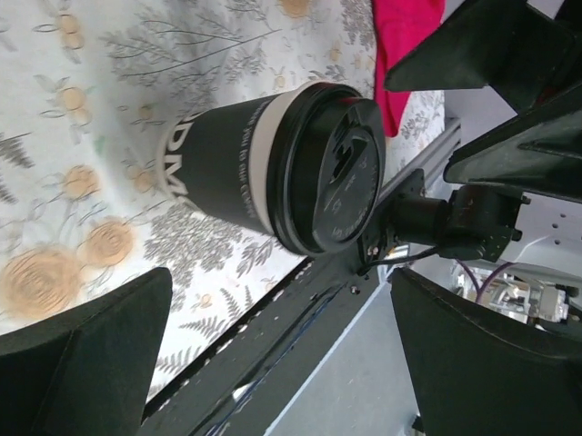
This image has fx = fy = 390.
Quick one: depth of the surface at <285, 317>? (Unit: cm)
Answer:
38
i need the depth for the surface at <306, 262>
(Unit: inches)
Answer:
16
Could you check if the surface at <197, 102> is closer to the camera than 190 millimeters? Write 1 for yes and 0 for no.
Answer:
0
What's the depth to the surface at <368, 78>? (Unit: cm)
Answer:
45
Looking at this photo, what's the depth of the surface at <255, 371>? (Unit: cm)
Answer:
35
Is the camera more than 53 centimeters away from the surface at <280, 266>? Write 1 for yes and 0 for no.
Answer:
0
